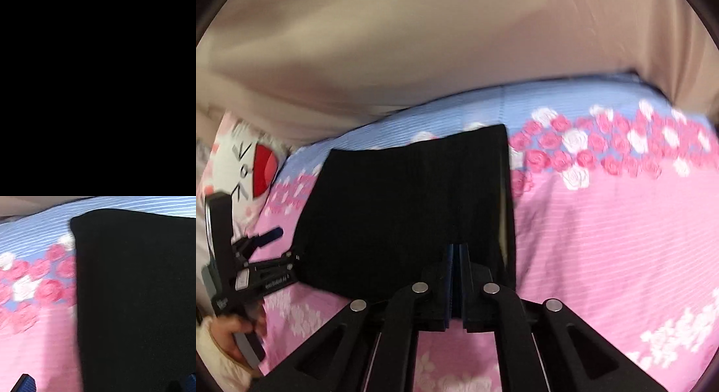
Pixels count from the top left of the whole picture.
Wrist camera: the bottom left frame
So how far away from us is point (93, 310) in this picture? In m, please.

Close to 0.166m.

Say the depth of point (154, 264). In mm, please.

Around 167mm.

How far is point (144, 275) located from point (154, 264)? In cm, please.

Roughly 1.3cm.

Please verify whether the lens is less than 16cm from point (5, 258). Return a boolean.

false

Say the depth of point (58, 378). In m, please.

I'd estimate 0.172m.

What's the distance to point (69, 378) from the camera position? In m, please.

0.169m.

